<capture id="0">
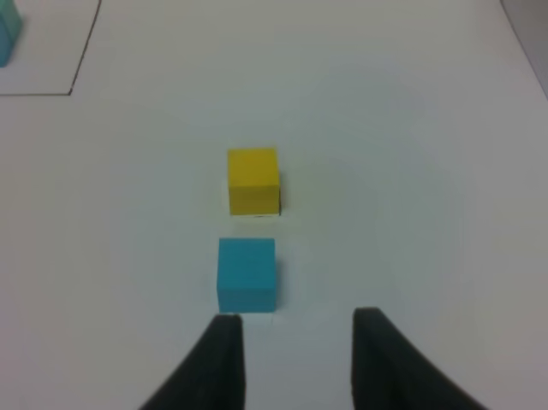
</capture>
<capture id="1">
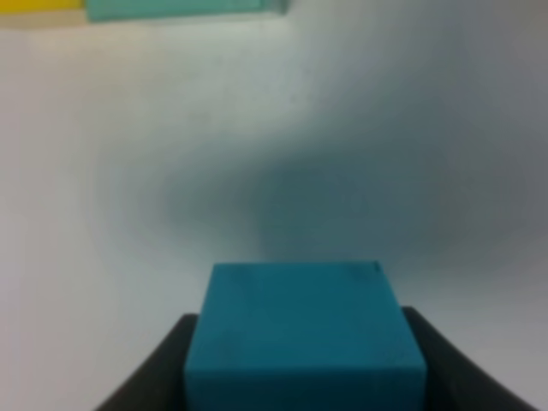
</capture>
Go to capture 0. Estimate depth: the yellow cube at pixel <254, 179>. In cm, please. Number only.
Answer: 40.8
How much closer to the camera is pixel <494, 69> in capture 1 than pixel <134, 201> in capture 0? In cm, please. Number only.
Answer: 29.4
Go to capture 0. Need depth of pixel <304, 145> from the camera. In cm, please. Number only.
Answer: 48.3
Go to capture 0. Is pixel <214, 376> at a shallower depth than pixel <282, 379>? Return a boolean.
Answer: true
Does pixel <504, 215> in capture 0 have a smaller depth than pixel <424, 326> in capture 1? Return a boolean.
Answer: false
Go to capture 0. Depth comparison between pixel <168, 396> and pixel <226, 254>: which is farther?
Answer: pixel <226, 254>
